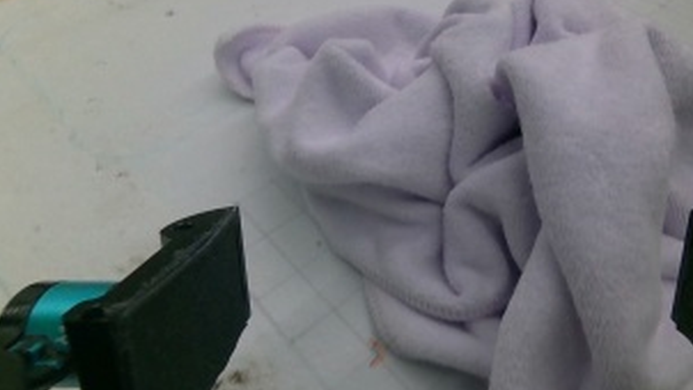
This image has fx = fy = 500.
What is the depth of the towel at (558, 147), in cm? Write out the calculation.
True size ≈ 14.7 cm
Endpoints: (391, 349), (656, 29)
Size in pixels = √((656 − 391)² + (349 − 29)²) = 415 px
Distance = focal length × true size / size in pixels = 500 × 14.7 / 415 = 17.7 cm
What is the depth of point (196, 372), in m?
0.077
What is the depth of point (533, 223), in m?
0.163
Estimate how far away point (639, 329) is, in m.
0.135
